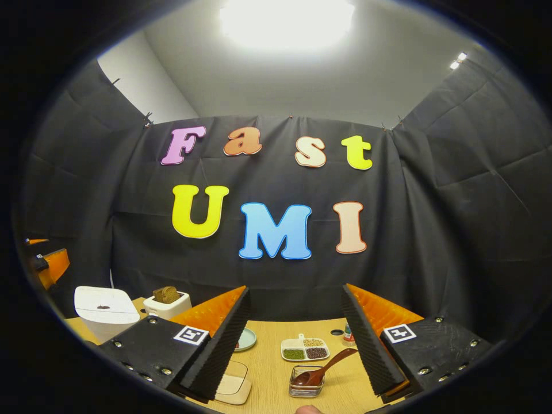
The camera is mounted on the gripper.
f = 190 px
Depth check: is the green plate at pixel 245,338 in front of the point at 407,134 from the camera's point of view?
Yes.

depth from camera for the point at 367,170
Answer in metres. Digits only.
1.063

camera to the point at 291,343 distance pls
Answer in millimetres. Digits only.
500

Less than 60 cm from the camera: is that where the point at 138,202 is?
No.

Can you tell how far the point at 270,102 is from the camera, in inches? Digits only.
99.9

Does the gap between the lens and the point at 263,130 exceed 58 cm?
Yes.

